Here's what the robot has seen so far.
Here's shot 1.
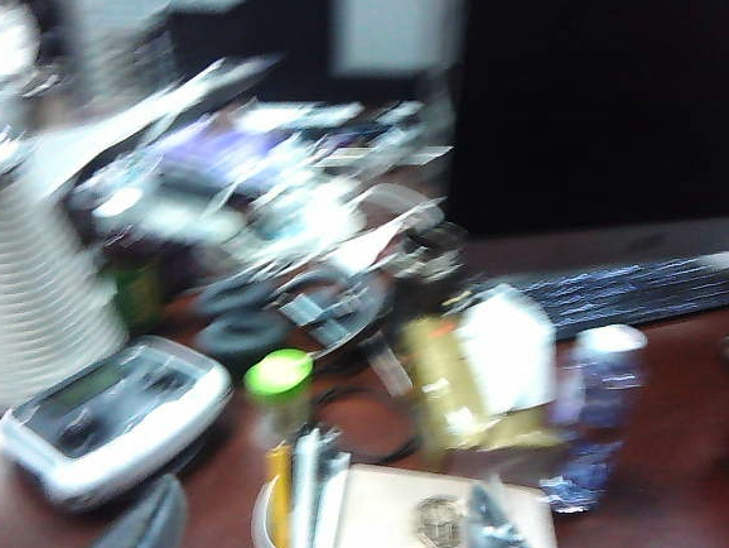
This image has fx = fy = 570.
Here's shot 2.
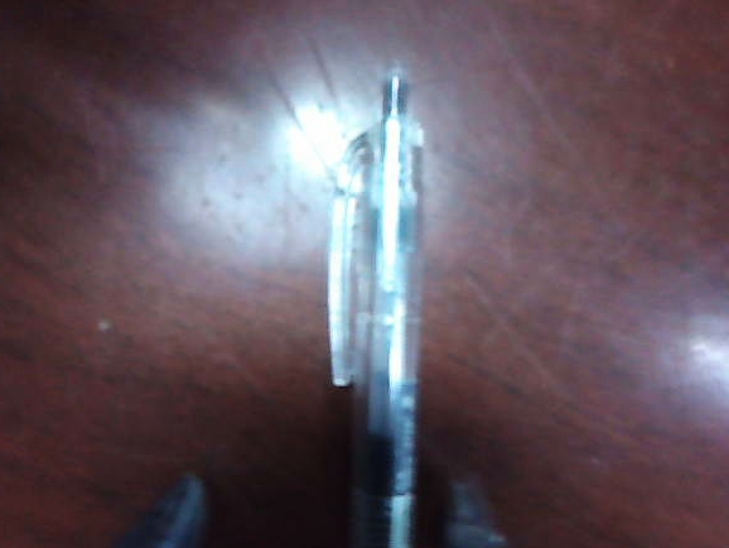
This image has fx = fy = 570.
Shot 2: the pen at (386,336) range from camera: 10.3cm
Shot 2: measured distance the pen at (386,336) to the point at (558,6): 7.0cm
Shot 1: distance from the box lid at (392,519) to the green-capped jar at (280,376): 18.8cm
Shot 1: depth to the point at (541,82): 63.8cm
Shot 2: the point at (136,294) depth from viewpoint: 10.6cm
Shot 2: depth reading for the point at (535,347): 10.8cm
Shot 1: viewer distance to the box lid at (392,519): 41.0cm
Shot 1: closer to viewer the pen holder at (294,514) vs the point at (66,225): the pen holder at (294,514)
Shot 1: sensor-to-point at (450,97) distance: 61.3cm
